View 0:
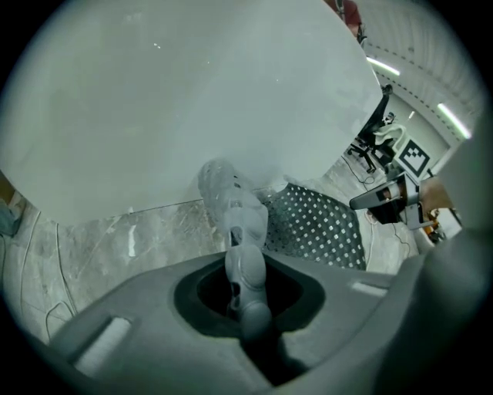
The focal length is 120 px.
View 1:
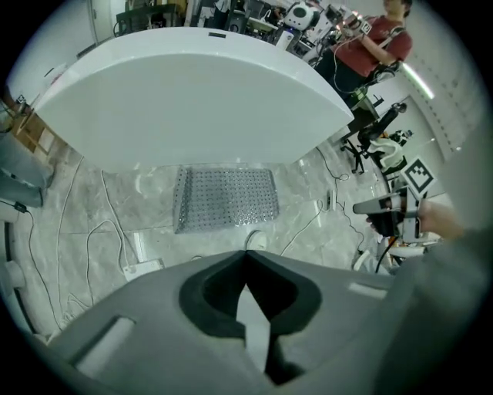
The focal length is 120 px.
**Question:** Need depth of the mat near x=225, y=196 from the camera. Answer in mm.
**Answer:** About 668 mm.

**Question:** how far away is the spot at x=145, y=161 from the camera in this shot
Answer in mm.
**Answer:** About 489 mm.

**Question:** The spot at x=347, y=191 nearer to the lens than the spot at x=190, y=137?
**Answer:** No.

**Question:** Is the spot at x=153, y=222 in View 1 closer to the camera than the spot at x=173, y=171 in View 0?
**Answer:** No.

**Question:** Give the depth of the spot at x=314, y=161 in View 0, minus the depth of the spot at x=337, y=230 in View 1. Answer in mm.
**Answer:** -500 mm.

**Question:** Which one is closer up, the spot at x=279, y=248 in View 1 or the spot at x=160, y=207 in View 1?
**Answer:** The spot at x=160, y=207 in View 1.

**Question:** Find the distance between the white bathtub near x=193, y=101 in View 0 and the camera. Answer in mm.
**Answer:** About 147 mm.

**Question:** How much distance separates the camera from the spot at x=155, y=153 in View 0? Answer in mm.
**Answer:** About 189 mm.

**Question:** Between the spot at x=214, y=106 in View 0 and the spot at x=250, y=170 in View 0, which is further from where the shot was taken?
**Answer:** The spot at x=250, y=170 in View 0.

